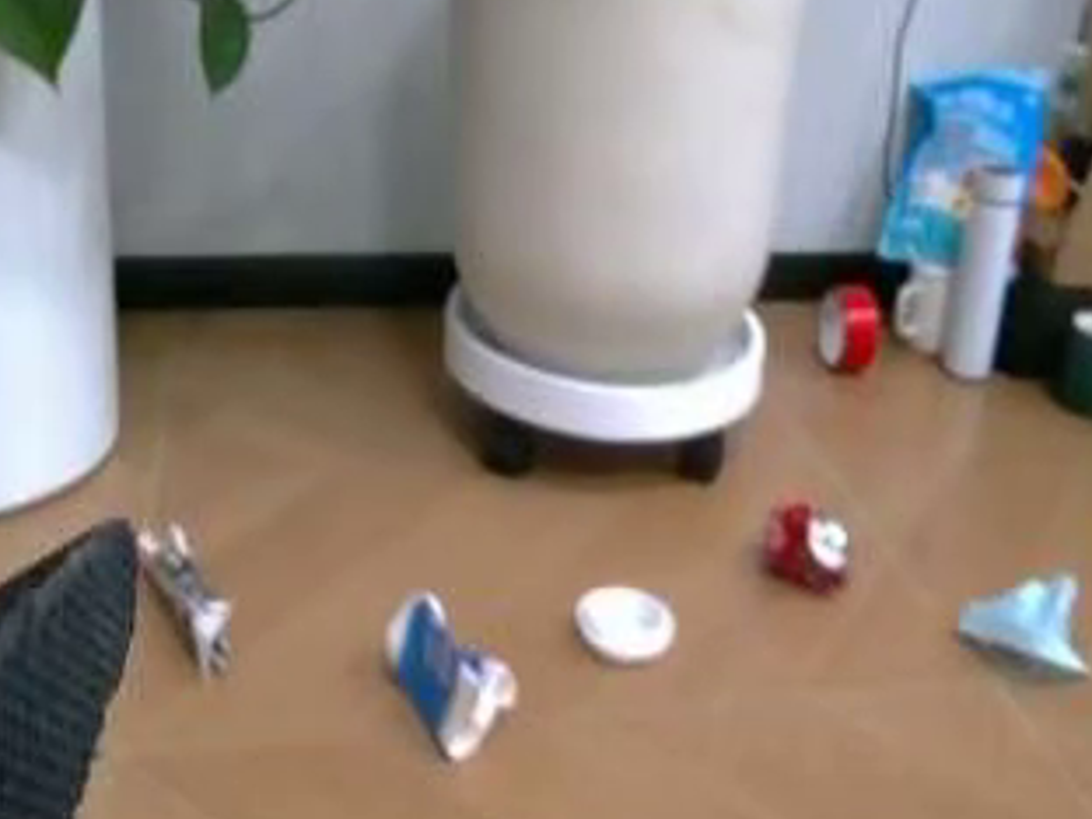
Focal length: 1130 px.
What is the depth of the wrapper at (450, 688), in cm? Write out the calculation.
Physical span ≈ 12.2 cm
Opposite edges: (386, 626), (492, 728)
Apparent span = √((492 − 386)² + (728 − 626)²) = 147 px
Distance from the camera = focal length × physical span / apparent span = 1130 × 12.2 / 147 = 93.8 cm
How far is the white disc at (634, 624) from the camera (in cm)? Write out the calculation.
Physical span ≈ 9.6 cm
Opposite edges: (575, 624), (677, 624)
Apparent span = 677 − 575 = 102 px
Distance from the camera = focal length × physical span / apparent span = 1130 × 9.6 / 102 = 106.4 cm
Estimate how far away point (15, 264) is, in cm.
110.0
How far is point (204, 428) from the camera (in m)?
1.341
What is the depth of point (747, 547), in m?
1.221
